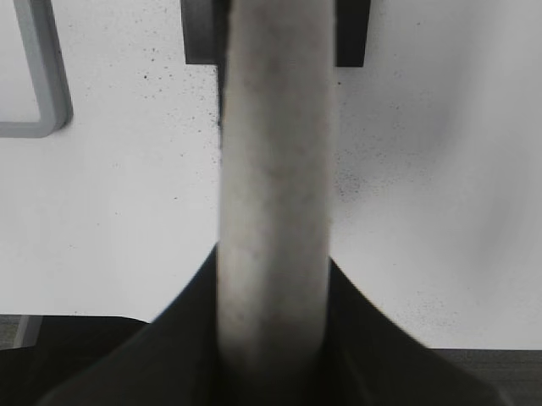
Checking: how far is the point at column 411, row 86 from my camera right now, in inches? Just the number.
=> 8
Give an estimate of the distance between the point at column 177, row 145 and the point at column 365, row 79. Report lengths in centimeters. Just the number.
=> 10
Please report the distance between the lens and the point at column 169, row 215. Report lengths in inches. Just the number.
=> 9
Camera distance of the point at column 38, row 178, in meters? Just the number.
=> 0.22
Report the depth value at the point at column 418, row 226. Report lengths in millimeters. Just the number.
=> 230
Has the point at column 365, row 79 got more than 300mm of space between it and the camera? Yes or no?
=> no
